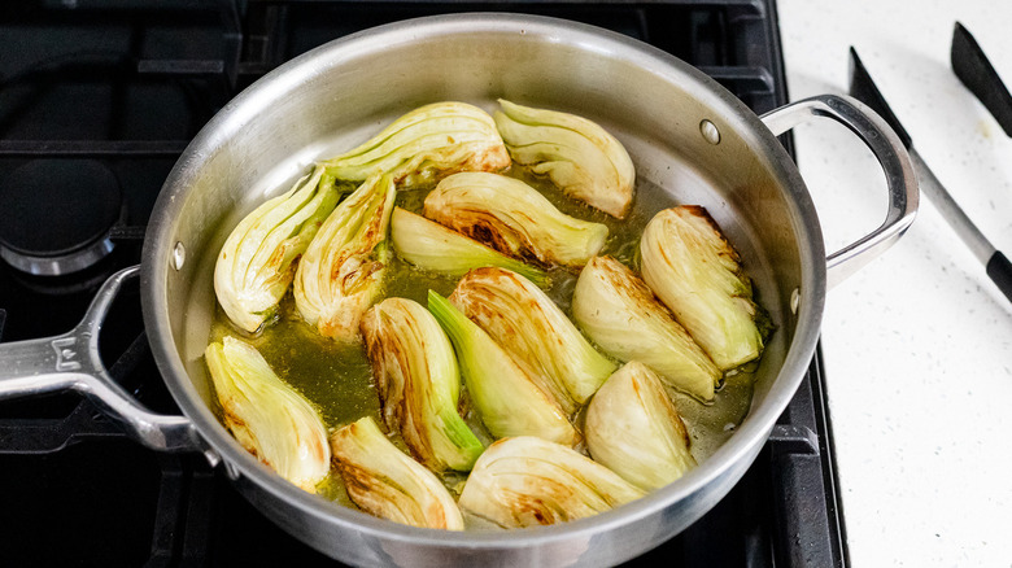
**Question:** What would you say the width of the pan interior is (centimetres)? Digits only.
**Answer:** 27.4

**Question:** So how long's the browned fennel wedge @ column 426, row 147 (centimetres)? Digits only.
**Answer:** 8.2

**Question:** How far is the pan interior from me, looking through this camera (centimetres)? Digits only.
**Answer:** 74.3

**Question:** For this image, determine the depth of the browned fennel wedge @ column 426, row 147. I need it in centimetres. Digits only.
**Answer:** 73.2

